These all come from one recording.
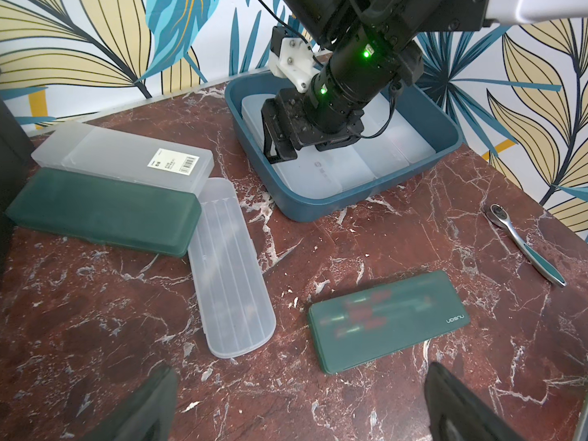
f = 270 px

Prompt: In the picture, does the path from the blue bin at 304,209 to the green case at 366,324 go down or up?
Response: down

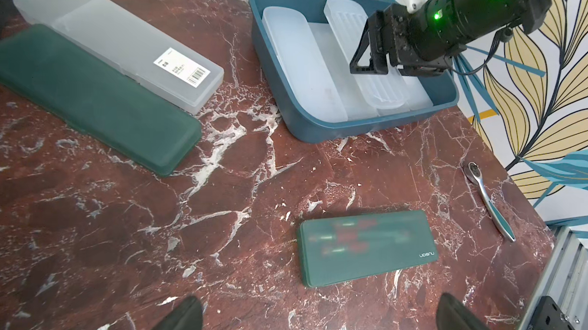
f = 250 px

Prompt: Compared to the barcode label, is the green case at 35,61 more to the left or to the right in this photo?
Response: left

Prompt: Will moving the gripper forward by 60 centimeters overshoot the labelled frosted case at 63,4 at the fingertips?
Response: yes

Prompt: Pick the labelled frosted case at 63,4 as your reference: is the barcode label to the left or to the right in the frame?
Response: right

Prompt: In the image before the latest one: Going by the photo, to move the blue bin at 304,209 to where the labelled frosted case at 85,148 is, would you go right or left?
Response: left

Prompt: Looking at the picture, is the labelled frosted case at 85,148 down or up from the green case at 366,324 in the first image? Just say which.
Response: up

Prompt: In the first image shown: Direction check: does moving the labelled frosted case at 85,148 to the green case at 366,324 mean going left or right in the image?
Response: right

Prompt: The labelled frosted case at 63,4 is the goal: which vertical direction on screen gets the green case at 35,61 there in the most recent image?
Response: up

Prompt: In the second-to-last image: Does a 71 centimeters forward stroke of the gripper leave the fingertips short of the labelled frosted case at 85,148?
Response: no

